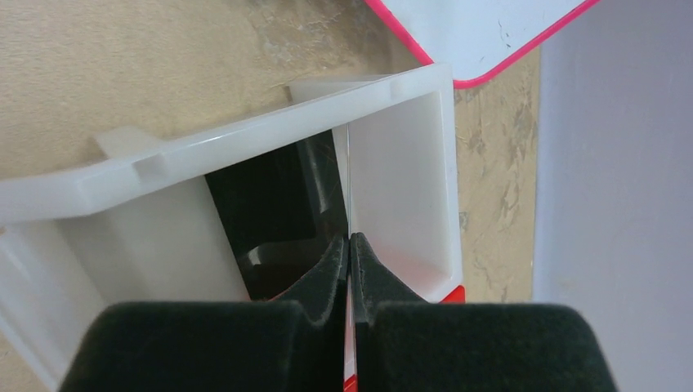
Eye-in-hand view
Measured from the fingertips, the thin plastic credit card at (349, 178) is 7.3 centimeters away.
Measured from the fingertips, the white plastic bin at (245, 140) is 6.4 centimeters away.
